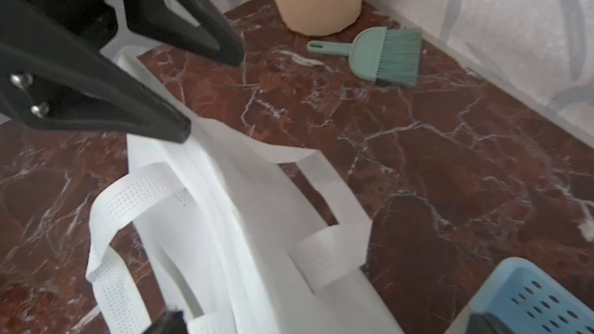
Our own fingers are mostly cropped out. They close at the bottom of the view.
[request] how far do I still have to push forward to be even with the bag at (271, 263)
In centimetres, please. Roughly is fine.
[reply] 6
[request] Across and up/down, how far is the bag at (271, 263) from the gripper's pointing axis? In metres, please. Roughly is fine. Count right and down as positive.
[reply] (-0.03, 0.04)
